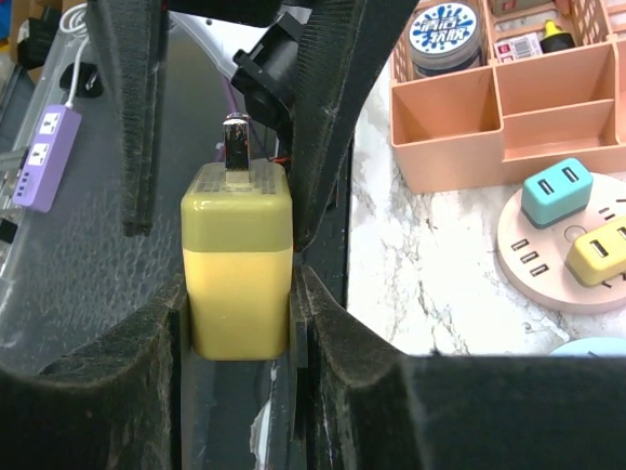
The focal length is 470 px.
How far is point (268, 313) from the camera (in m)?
0.116
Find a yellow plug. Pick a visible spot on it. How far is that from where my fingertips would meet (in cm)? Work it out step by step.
Where the fingertips would meet: pixel (246, 271), depth ≈ 14.9 cm
Yellow plug: pixel (610, 250), depth ≈ 29.6 cm
Ahead = object depth − fingertip depth = 29.6 − 14.9 = 14.7 cm
Right of the fingertips ≈ 22.5 cm
Down from the fingertips ≈ 0.6 cm
Distance = √(ahead² + right² + down²) = √(14.7² + 22.5² + 0.6²) = 26.9 cm
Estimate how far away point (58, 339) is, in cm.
57.0
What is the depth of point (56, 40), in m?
0.854
